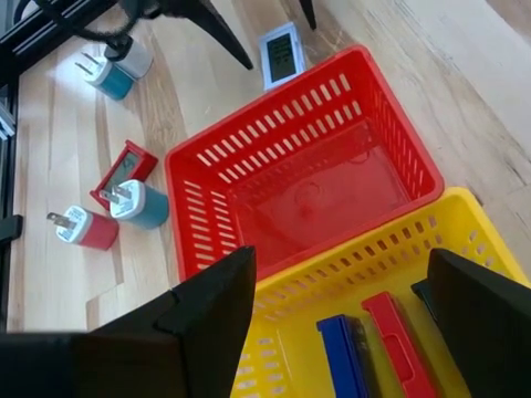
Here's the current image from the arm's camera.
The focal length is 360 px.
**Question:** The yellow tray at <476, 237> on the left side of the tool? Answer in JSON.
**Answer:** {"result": false}

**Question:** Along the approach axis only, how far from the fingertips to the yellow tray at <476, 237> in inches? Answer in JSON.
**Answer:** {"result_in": 2.3}

